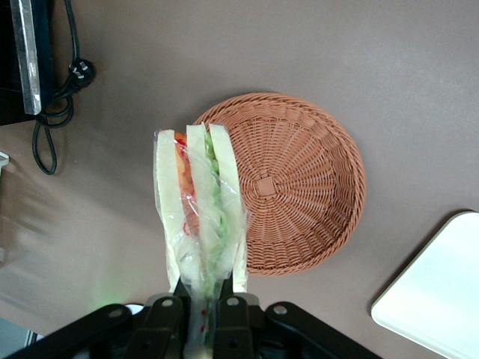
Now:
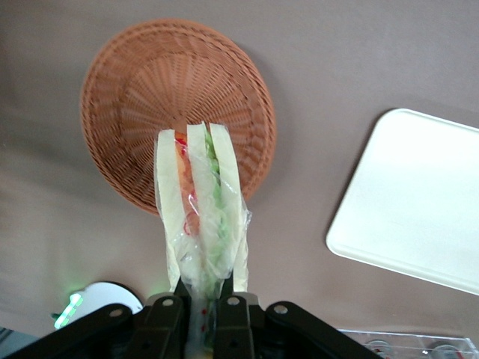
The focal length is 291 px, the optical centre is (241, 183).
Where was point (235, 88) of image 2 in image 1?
[327, 162]
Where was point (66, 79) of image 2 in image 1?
[159, 116]
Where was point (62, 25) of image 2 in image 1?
[171, 68]
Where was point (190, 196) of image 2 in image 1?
moved
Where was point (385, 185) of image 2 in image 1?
[440, 272]
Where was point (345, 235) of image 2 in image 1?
[390, 307]
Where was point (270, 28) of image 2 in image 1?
[374, 116]
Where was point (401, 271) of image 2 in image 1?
[434, 349]
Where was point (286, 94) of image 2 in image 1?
[371, 176]
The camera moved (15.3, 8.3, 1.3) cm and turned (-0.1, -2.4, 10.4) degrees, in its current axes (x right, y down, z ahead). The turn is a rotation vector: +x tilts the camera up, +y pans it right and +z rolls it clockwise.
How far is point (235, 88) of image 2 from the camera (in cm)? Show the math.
In image 1: (327, 162)
Lens distortion: small
Without the rotation = (327, 162) rotated by (0.1, 2.4, -10.4) degrees = (335, 145)
Disparity in x = 335 − 235 = 100 px
Pixels from centre = 335 − 241 = 94 px
Depth = (focal length × move right − pixels from centre × move ahead) ÷ disparity = (291 × 15.3 − 94 × 1.3) ÷ 100 = (4452.3 − 122.2) ÷ 100 = 4330.1 ÷ 100 = 43.3 cm
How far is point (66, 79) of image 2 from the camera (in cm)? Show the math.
In image 1: (159, 116)
Lens distortion: small
Without the rotation = (159, 116) rotated by (0.1, 2.4, -10.4) degrees = (161, 131)
Disparity in x = 161 − 66 = 95 px
Pixels from centre = 161 − 241 = -80 px
Depth = (focal length × move right − pixels from centre × move ahead) ÷ disparity = (291 × 15.3 − (-80) × 1.3) ÷ 95 = (4452.3 − (-104)) ÷ 95 = 4556.3 ÷ 95 = 48.0 cm
